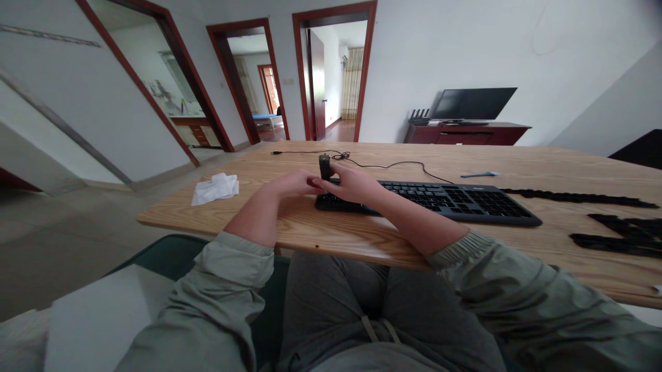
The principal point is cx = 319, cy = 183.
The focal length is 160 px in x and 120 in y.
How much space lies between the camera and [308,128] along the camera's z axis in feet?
8.727

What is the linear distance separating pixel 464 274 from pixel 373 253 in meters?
0.110

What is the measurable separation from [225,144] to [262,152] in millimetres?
2543

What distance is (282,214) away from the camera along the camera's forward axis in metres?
0.343

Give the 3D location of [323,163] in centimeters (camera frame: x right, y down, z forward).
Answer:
(0.6, -4.6, 27.0)

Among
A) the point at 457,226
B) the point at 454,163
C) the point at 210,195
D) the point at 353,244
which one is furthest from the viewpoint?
the point at 454,163

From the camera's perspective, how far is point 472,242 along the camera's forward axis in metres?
0.196

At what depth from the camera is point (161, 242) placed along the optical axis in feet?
2.277

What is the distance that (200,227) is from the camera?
1.066ft

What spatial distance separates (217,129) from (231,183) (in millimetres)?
2687

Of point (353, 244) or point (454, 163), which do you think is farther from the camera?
point (454, 163)

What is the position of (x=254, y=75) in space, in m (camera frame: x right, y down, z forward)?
(-1.981, -4.268, 4.747)

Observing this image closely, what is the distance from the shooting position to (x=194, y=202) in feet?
1.309

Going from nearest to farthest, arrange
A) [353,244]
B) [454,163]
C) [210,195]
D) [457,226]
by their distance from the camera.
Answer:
[457,226], [353,244], [210,195], [454,163]

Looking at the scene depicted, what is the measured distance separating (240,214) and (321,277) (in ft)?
1.103

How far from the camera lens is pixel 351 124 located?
5.570 m

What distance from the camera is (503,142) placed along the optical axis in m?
1.873

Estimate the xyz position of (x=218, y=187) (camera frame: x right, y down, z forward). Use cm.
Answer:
(-28.9, 1.3, 45.1)

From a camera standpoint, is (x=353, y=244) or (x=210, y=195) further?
(x=210, y=195)

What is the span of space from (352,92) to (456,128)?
4680 mm

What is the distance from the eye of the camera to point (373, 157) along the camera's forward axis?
631mm

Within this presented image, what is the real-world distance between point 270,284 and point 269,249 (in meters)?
0.391
